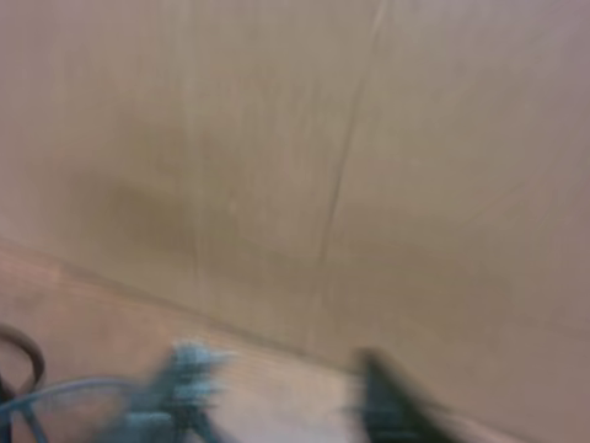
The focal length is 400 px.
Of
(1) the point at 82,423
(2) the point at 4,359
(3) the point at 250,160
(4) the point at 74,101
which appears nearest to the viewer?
(3) the point at 250,160

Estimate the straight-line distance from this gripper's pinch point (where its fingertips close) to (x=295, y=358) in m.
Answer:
0.449

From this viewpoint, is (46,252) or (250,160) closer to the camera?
(250,160)

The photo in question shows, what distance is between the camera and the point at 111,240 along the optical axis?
1.665 ft

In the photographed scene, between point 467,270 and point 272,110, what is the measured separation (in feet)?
0.704

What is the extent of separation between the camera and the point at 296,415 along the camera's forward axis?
1.538 ft

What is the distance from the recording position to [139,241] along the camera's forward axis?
488mm

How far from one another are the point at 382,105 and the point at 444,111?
0.135 feet

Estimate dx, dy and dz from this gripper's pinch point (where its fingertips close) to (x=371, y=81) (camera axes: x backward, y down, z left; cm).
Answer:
(-18.0, -13.0, -5.5)

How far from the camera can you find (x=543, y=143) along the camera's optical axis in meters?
0.262

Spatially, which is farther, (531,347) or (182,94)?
(531,347)

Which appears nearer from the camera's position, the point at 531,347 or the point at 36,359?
the point at 531,347

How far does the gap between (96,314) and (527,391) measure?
0.536 metres

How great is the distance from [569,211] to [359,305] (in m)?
0.213

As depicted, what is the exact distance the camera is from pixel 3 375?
47.3cm

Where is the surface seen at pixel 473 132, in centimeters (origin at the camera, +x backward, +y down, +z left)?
(-27.3, -6.1, -12.2)

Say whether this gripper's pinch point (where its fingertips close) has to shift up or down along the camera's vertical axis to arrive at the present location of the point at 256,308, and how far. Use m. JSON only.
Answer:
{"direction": "down", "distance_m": 0.073}

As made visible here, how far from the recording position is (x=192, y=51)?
30.4cm

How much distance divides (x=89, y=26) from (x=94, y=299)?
38.3 cm

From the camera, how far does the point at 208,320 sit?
54.7cm

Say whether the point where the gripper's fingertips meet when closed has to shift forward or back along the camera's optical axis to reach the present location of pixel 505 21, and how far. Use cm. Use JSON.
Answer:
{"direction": "forward", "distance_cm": 13.2}

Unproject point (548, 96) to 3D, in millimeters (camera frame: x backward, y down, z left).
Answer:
(-244, -76, -154)

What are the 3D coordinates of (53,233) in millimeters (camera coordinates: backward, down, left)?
(-547, 16, 338)

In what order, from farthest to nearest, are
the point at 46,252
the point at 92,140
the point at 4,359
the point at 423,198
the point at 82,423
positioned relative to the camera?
the point at 46,252
the point at 4,359
the point at 82,423
the point at 92,140
the point at 423,198

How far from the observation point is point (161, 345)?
520mm

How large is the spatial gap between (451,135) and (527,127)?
0.046 m

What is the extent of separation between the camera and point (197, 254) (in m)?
0.464
